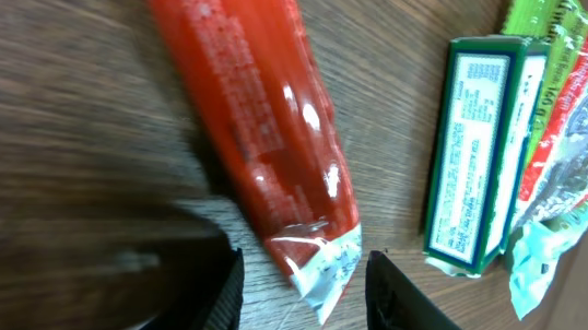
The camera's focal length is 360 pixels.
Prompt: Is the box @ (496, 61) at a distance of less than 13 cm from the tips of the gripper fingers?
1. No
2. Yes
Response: 2. Yes

